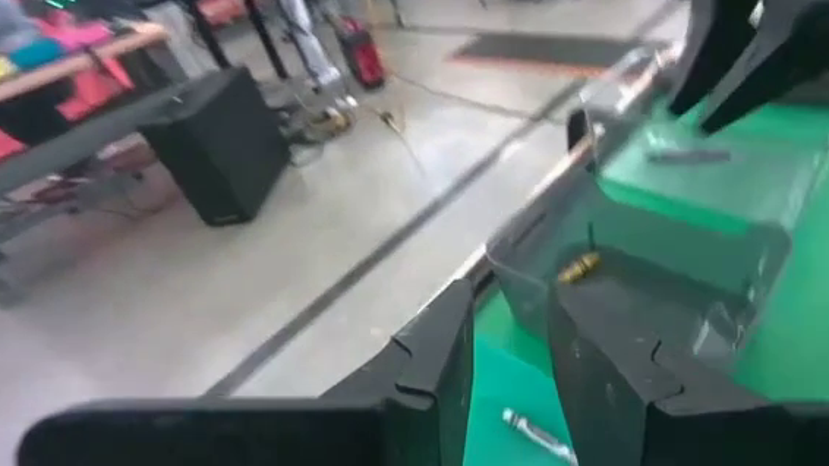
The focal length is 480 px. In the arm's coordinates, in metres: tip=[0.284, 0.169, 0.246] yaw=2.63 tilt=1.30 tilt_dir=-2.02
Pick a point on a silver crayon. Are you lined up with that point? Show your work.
Silver crayon: pixel (536, 434)
Going straight down, the gripper lands: below the picture
Gap right in the picture ≈ -0.013 m
Gap up in the picture ≈ 0.104 m
Picture right, in the arm's axes = (cos(yaw), sin(yaw)) = (cos(2.63), sin(2.63)) = (-0.872, 0.490)
Picture up, in the arm's axes = (-sin(yaw), cos(yaw)) = (-0.490, -0.872)
Move = gap right * picture right + gap up * picture up = -0.013 * (-0.872, 0.490) + 0.104 * (-0.490, -0.872) = (-0.040, -0.097) m
New position = tip + move = (0.284, 0.169) + (-0.040, -0.097) = (0.244, 0.072) m
Distance to move = sqrt((-0.040)^2 + (-0.097)^2) = 0.105 m
Lined up (within 0.02 m)? 0.105 >= 0.02, so no
